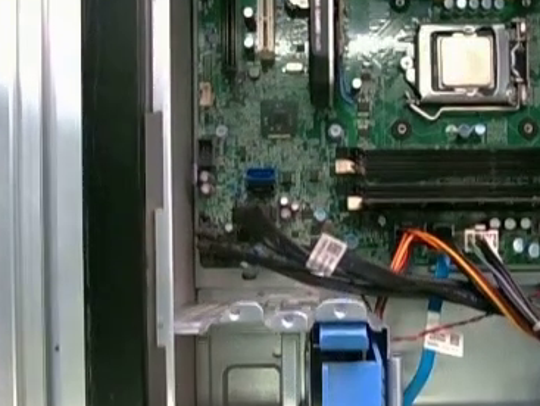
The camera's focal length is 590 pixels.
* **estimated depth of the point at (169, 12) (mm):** 204
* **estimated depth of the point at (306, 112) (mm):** 346
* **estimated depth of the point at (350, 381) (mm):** 194
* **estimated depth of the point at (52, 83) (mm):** 381
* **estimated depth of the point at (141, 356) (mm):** 183
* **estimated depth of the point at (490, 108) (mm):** 335
